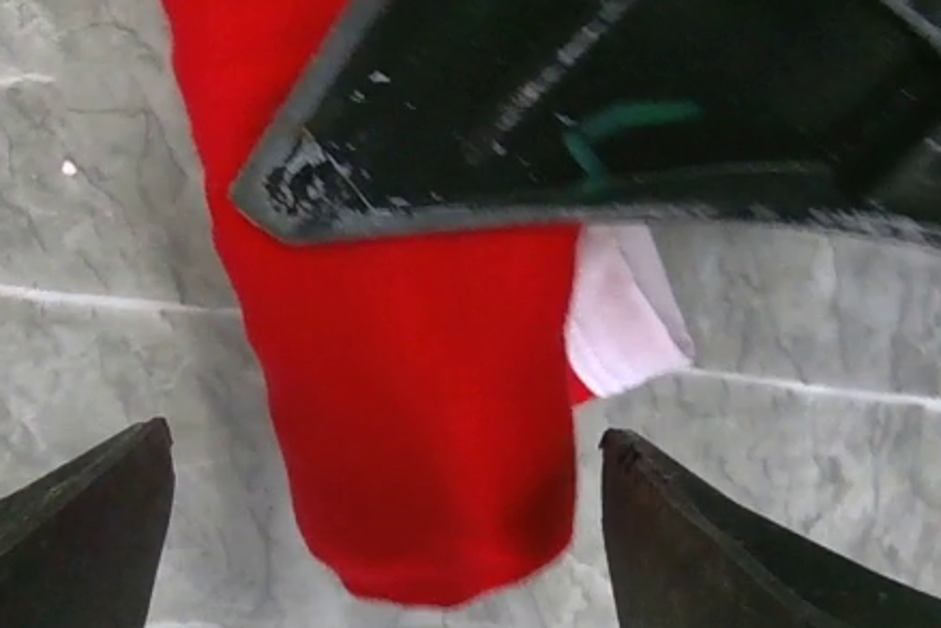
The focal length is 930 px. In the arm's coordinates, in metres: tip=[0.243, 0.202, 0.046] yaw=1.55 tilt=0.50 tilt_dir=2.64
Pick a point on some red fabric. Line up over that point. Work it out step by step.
Red fabric: pixel (401, 326)
Where the gripper would land: (379, 444)
Offset right in the image ≈ 0.003 m
Offset up in the image ≈ 0.022 m
Image right, in the arm's axes = (cos(yaw), sin(yaw)) = (cos(1.55), sin(1.55)) = (0.021, 1.000)
Image up, in the arm's axes = (-sin(yaw), cos(yaw)) = (-1.000, 0.021)
Move = offset right × image right + offset up × image up = 0.003 × (0.021, 1.000) + 0.022 × (-1.000, 0.021) = (-0.022, 0.003) m
Target = tip + move = (0.243, 0.202) + (-0.022, 0.003) = (0.221, 0.205) m
Length of the move = √((-0.022)² + 0.003²) = 0.022 m
Already lined up (within 0.02 m)? 0.022 ≥ 0.02, so no
